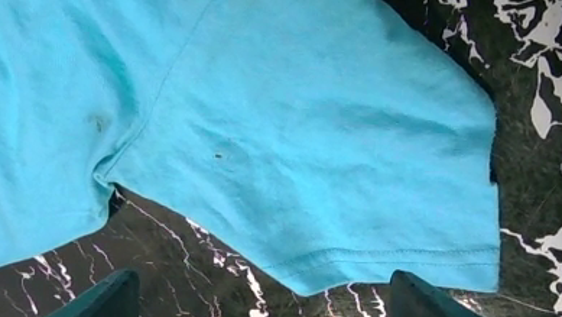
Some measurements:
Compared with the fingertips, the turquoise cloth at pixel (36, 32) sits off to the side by one hundred four millimetres to the left.
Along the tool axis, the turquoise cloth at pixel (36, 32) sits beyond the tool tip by one hundred forty-seven millimetres.
